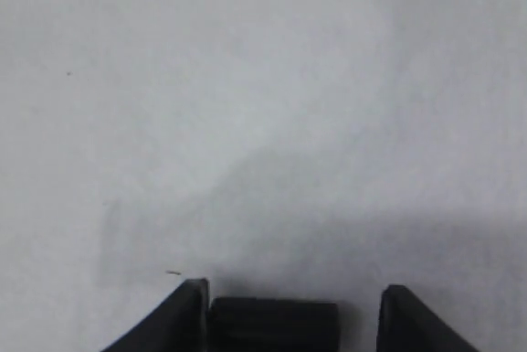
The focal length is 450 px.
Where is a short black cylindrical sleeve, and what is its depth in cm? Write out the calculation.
Pixel: (273, 335)
Edges: (207, 330), (339, 337)
Size in the image = sqrt((339 - 207)**2 + (337 - 330)**2) = 132 px
Physical size ~ 3.3 cm
Depth = focal length * physical size / size in the image = 450 * 3.3 / 132 = 11.2 cm
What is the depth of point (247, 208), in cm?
12.4
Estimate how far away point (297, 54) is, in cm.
12.3
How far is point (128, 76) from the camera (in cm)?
12.3
